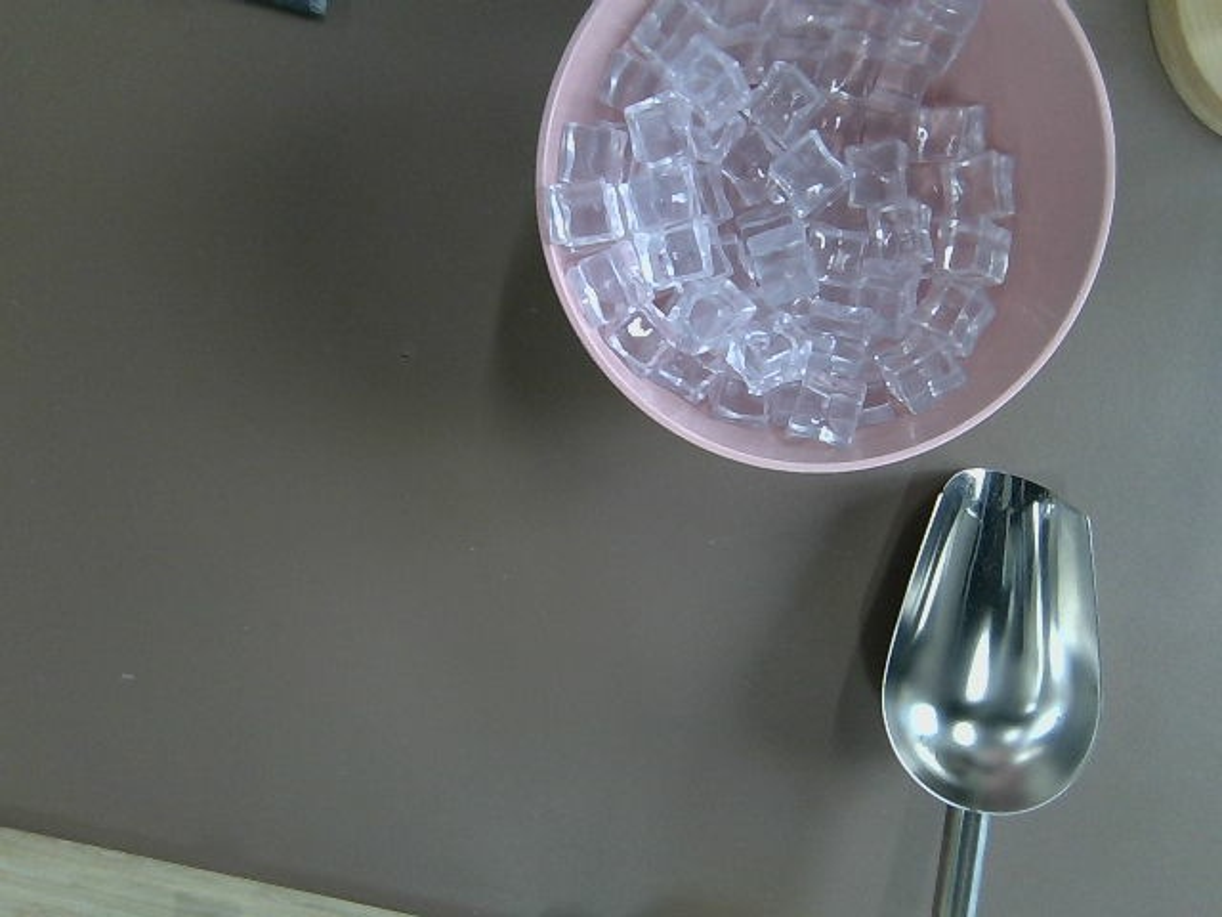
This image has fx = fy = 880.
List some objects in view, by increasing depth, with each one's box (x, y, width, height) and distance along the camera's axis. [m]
clear ice cube: [546, 180, 78, 68], 0.309 m
clear ice cube: [559, 122, 69, 61], 0.314 m
pink bowl: [537, 0, 578, 472], 0.319 m
clear ice cube: [567, 241, 84, 84], 0.320 m
clear ice cube: [621, 157, 78, 76], 0.322 m
clear ice cube: [668, 34, 82, 96], 0.324 m
clear ice cube: [624, 90, 69, 74], 0.326 m
clear ice cube: [634, 218, 82, 70], 0.328 m
clear ice cube: [598, 46, 68, 67], 0.329 m
clear ice cube: [668, 279, 88, 74], 0.337 m
clear ice cube: [768, 132, 82, 84], 0.345 m
clear ice cube: [915, 279, 80, 78], 0.347 m
clear ice cube: [747, 61, 80, 86], 0.350 m
clear ice cube: [943, 151, 71, 69], 0.351 m
clear ice cube: [936, 218, 76, 67], 0.351 m
clear ice cube: [909, 105, 78, 55], 0.352 m
clear ice cube: [846, 139, 63, 67], 0.355 m
metal ice scoop: [882, 470, 218, 447], 0.400 m

